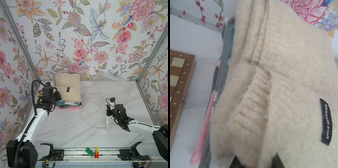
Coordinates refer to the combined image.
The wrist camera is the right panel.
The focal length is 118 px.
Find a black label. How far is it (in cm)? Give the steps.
Position in the image: (325, 122)
Opposite edges: (325, 101), (326, 145)
Apparent size = √((326 − 325)² + (145 − 101)²) = 44 px
True size ≈ 5.4 cm
Depth = focal length × true size / apparent size = 118 × 5.4 / 44 = 14.5 cm
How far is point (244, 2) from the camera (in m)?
0.189
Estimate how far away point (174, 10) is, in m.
0.422
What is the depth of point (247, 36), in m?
0.169
